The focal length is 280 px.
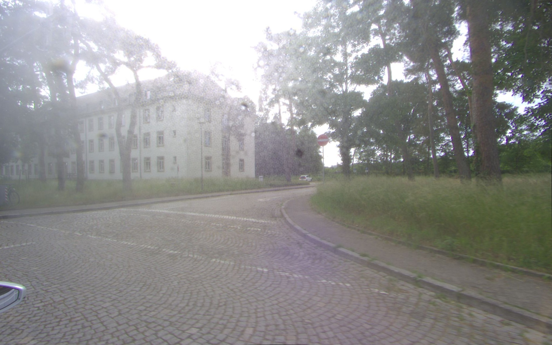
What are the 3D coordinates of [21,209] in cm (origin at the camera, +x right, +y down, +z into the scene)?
(-1162, 137, 1288)

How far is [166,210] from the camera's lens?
41.2 ft

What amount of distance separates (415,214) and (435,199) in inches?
29.2

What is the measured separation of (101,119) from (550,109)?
55.9 meters

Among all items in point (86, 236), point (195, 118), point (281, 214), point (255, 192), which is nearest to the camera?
point (86, 236)

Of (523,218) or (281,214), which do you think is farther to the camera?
(281,214)

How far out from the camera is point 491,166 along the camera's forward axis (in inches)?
357

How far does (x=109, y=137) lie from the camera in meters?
47.1

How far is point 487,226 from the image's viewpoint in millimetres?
5244

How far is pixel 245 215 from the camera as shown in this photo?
11.1m

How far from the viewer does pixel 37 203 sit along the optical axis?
13.7m

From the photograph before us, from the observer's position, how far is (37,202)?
14.0 meters

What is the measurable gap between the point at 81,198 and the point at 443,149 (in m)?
85.8

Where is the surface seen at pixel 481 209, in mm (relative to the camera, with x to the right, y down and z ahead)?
(4318, 649, 5948)

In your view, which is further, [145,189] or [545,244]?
[145,189]

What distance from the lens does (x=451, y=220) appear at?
18.5 feet

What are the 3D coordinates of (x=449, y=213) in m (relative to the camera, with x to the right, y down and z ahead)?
(3.52, 0.70, 5.75)

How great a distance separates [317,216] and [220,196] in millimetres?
11534

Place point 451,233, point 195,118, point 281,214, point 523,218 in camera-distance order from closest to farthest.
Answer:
point 523,218, point 451,233, point 281,214, point 195,118

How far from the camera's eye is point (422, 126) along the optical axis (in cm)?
4175

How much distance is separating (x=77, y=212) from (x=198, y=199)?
662 centimetres

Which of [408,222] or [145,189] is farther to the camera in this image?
[145,189]

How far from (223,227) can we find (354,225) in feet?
12.4
